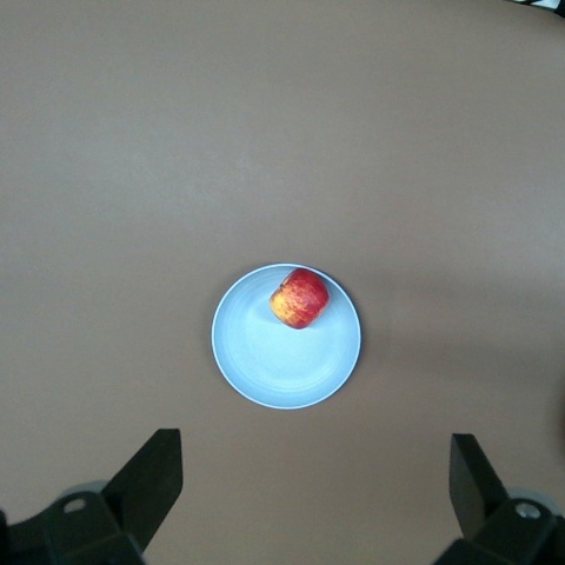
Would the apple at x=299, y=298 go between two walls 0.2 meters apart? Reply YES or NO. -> YES
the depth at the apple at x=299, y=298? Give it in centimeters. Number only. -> 55.4
